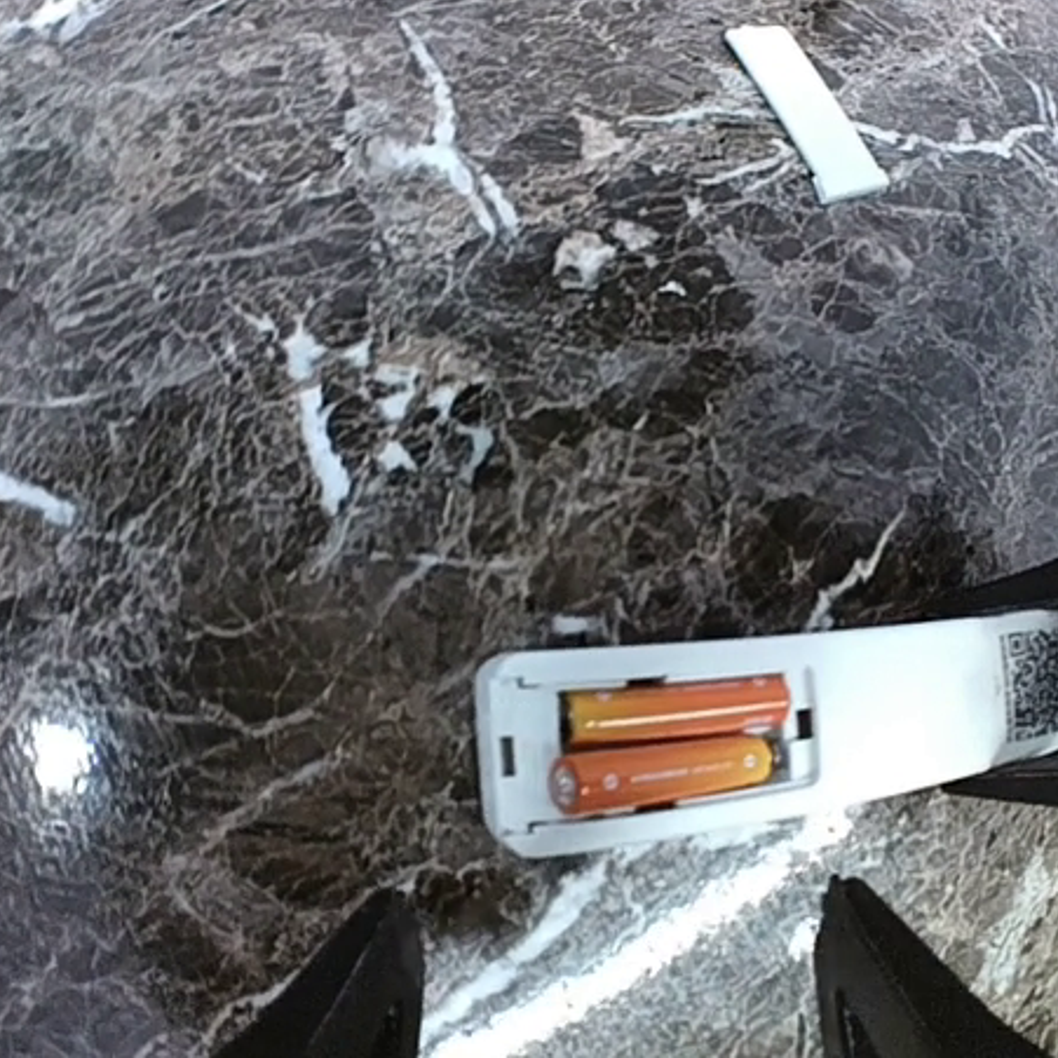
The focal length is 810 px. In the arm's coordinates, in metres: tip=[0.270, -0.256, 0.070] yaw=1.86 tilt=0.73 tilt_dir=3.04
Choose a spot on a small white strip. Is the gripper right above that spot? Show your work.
Small white strip: at (843, 167)
Spot straight below the gripper: (546, 867)
Error right in the picture ≈ 0.088 m
Error up in the picture ≈ 0.171 m
Picture right, in the arm's axes = (cos(yaw), sin(yaw)) = (cos(1.86), sin(1.86)) = (-0.285, 0.958)
Picture up, in the arm's axes = (-sin(yaw), cos(yaw)) = (-0.958, -0.285)
Move = error right × picture right + error up × picture up = 0.088 × (-0.285, 0.958) + 0.171 × (-0.958, -0.285) = (-0.189, 0.036) m
Target = tip + move = (0.270, -0.256) + (-0.189, 0.036) = (0.081, -0.220) m
Length of the move = √((-0.189)² + 0.036²) = 0.192 m
Lined up (within 0.02 m)? 0.192 ≥ 0.02, so no
